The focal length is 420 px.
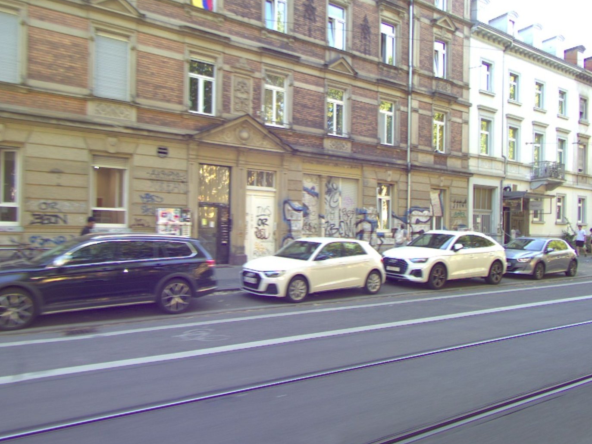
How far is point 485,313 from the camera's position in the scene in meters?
8.21

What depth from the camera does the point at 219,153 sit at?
15557 millimetres

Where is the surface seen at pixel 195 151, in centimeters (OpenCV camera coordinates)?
(-362, -246, 1502)

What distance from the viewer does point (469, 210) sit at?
24875 mm

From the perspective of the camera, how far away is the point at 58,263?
684 cm

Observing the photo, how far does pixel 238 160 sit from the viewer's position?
15.9m

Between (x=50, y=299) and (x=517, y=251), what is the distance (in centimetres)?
1515

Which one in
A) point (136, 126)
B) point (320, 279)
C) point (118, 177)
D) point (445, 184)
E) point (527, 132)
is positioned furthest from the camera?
point (527, 132)

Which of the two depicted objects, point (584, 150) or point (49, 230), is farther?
point (584, 150)

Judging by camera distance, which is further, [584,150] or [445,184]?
[584,150]

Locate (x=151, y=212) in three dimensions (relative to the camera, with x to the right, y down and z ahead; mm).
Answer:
(-4921, -316, 14054)

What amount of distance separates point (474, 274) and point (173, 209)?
35.3ft

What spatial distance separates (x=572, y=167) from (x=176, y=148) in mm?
29191

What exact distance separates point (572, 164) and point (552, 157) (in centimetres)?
273

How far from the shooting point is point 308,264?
10.0m

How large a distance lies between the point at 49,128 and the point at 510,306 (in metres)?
13.0

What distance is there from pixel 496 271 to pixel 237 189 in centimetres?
925

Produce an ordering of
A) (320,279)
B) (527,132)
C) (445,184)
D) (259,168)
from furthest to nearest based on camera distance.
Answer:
1. (527,132)
2. (445,184)
3. (259,168)
4. (320,279)

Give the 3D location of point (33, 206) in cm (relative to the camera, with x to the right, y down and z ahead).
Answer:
(-779, -44, 1199)

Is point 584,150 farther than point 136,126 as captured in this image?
Yes

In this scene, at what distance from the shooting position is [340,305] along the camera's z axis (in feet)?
29.3

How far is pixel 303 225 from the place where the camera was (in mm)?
18223

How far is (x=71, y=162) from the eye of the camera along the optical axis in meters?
12.6
